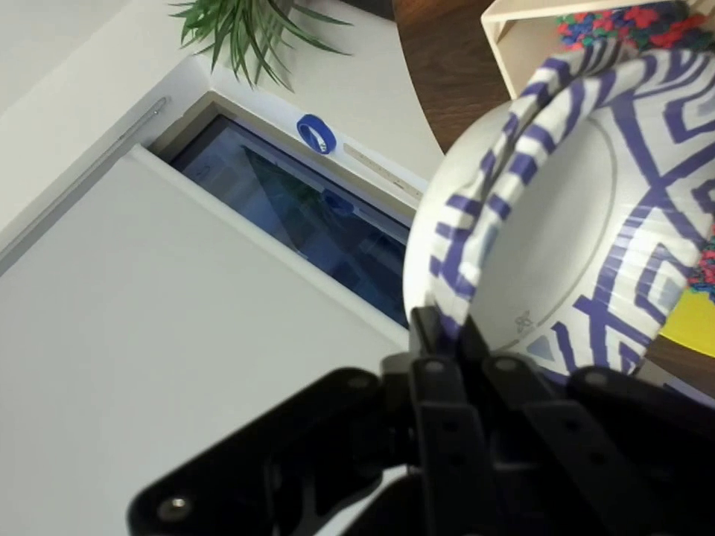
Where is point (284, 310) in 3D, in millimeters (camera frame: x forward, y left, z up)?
(1203, 161, -93)

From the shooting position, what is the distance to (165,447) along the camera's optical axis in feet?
3.626

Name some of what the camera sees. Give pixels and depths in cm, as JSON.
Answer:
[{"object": "shiny silver screw", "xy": [173, 510], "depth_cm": 8.2}]

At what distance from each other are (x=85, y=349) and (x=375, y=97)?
32.26 inches

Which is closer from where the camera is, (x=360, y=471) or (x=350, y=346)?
(x=360, y=471)

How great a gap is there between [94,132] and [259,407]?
69.6cm

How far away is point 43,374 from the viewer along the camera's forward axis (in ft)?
3.767

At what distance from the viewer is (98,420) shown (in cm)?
112.0

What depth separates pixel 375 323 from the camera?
1.194m

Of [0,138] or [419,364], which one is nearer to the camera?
[419,364]

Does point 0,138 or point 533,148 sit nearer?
point 533,148

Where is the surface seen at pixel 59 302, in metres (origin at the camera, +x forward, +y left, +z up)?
(1.199, 0.661, -0.077)

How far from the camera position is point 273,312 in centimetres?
120.2

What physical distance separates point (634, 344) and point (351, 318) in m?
0.998

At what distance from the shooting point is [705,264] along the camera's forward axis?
1.474 feet

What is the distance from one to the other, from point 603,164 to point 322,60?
106.6 cm

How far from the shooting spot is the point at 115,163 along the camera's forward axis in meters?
1.314

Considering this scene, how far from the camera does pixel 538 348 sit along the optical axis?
0.209 metres
